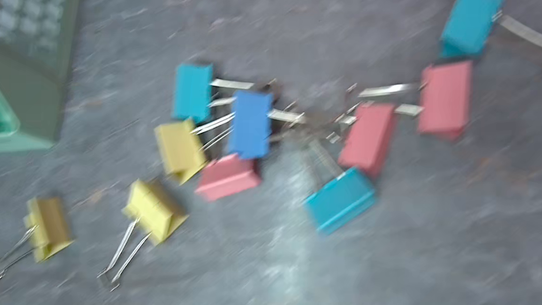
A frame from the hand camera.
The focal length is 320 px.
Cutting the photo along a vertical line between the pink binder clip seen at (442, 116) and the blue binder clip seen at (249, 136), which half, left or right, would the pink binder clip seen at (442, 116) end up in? right
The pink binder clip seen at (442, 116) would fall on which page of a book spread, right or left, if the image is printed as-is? right
